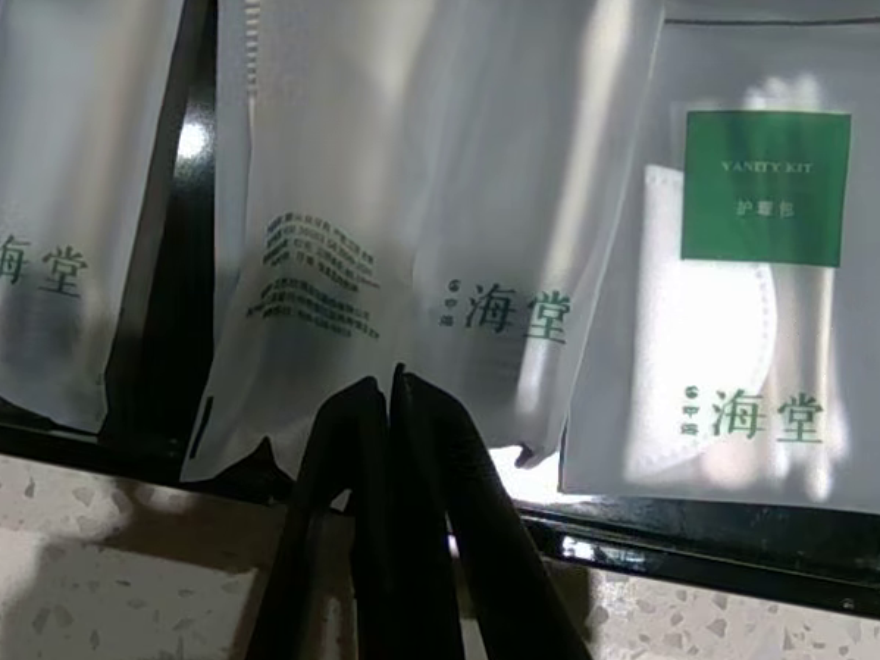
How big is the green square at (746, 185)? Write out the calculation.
Actual size: about 2.8 cm
Endpoints: (685, 182), (844, 190)
Size in pixels = sqrt((844 - 685)^2 + (190 - 182)^2) = 159 px
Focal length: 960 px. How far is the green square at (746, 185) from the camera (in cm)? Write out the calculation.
Depth = focal length * actual size / size in pixels = 960 * 2.8 / 159 = 16.9 cm
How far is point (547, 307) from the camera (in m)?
0.168
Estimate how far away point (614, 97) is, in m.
0.172
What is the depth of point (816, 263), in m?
0.171
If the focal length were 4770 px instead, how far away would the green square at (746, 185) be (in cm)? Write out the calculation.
Depth = focal length * actual size / size in pixels = 4770 * 2.8 / 159 = 84.0 cm
